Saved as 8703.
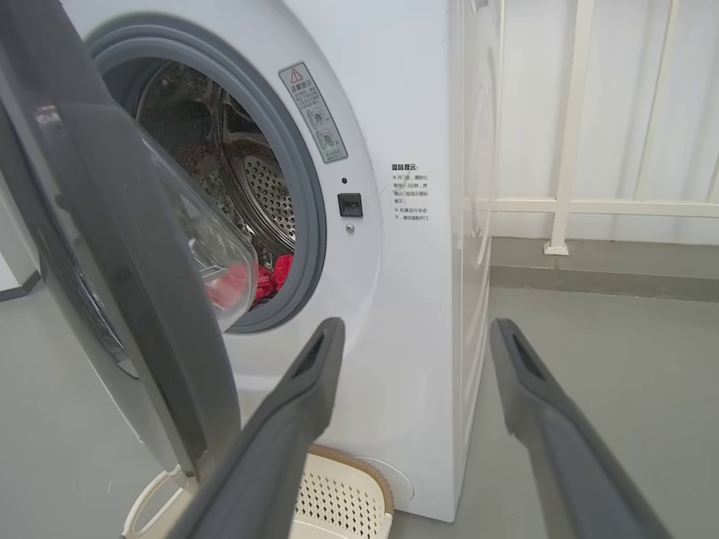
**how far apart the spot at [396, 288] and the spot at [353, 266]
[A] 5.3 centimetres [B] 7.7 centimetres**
[A]

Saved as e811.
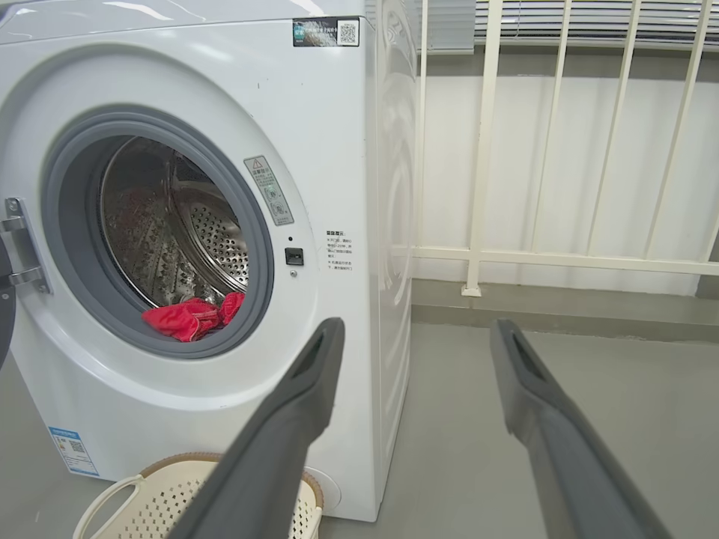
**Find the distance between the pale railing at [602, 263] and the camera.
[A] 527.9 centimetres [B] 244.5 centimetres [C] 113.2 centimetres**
[C]

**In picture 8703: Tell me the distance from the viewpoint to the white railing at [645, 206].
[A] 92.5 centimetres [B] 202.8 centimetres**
[A]

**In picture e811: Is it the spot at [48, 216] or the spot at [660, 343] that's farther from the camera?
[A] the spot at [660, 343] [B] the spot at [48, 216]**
[A]

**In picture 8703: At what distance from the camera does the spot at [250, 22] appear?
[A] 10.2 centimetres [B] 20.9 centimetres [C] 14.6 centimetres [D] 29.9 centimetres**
[D]

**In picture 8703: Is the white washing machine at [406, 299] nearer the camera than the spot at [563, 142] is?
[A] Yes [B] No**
[A]

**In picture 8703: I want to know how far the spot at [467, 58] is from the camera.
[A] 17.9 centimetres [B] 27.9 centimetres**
[B]

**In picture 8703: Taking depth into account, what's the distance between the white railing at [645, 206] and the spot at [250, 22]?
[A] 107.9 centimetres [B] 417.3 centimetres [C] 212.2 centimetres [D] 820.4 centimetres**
[A]

